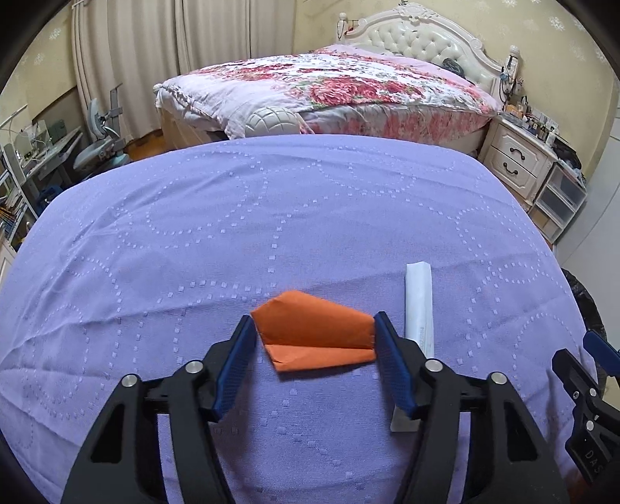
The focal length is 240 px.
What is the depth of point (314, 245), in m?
0.157
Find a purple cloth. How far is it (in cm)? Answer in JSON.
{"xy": [143, 266], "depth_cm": 14.3}
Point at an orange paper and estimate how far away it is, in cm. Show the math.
Pixel: (304, 331)
Edges: (259, 333), (373, 323)
Size in the image = sqrt((373 - 259)^2 + (333 - 323)^2) = 114 px
Real size: about 5.5 cm
Distance = focal length * real size / size in the image = 240 * 5.5 / 114 = 11.6 cm
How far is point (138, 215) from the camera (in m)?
0.178
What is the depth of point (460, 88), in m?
0.887
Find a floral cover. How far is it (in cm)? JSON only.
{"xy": [347, 90], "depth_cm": 44.8}
